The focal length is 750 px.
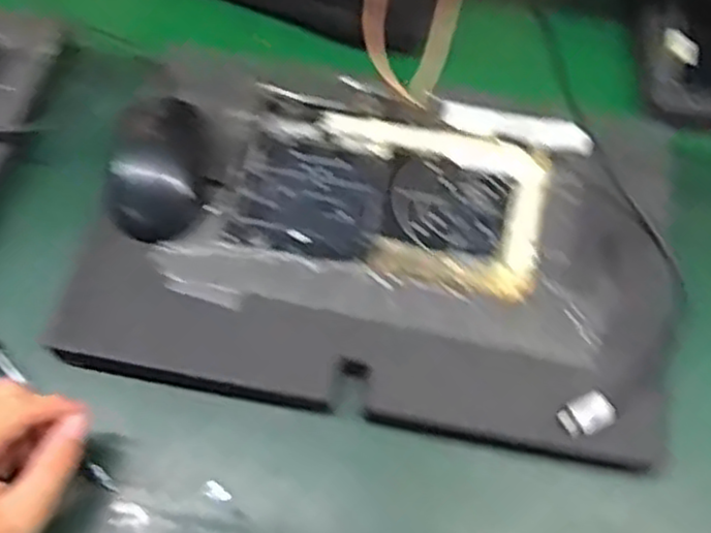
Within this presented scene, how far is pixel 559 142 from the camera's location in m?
0.553

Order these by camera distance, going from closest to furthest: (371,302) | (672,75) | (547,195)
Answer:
(371,302) < (547,195) < (672,75)

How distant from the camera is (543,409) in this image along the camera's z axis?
1.494 feet

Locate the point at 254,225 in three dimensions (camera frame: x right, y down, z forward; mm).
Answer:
(-69, -28, 514)

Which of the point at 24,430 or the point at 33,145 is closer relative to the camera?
the point at 24,430

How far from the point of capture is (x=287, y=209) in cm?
52.0

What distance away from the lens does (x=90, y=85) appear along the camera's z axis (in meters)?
0.562

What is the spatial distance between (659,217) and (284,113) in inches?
10.99

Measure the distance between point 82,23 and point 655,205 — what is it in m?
0.457

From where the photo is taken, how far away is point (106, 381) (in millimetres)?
470

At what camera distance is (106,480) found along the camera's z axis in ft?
1.482

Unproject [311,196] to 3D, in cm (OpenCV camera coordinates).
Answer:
(-3.1, -4.9, 52.9)

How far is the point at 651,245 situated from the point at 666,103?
148 mm

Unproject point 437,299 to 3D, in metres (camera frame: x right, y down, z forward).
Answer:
(0.053, 0.021, 0.486)

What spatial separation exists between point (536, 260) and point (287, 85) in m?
0.230

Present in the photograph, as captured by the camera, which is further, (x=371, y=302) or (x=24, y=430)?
(x=371, y=302)

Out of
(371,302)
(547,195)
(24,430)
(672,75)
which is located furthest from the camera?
(672,75)

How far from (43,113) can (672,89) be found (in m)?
0.483

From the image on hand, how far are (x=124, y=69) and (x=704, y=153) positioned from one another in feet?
1.450

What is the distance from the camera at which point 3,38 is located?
575 mm

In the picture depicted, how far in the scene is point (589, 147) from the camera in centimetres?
55.4

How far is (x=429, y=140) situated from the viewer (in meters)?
0.552
